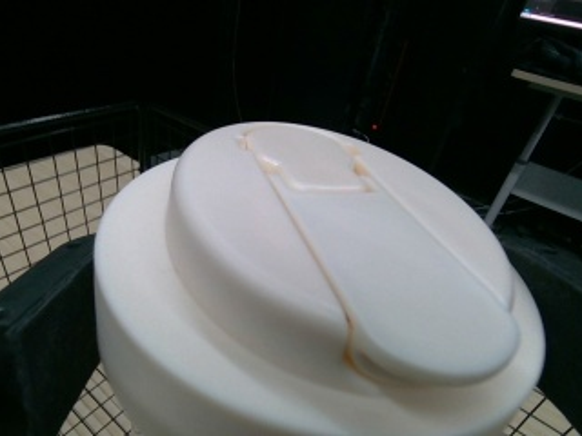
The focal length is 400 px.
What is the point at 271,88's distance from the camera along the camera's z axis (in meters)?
1.54

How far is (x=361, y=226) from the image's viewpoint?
73 millimetres

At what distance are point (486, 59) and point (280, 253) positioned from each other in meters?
1.48

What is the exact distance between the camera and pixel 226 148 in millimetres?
84

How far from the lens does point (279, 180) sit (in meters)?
0.08

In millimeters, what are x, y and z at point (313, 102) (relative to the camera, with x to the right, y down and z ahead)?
(83, -434, 1495)

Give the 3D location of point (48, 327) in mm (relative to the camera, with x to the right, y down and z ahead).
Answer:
(-39, 18, 61)

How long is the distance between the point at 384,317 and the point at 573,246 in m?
2.28

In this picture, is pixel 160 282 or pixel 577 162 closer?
pixel 160 282

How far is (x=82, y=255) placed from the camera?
7.3 centimetres

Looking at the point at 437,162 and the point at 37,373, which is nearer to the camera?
the point at 37,373

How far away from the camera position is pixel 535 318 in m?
0.08

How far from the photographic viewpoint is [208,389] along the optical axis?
5.1cm

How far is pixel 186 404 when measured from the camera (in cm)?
5.3

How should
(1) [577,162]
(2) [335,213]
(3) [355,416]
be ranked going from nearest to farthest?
(3) [355,416], (2) [335,213], (1) [577,162]

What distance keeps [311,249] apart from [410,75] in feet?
5.88

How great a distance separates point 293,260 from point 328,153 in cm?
4.0
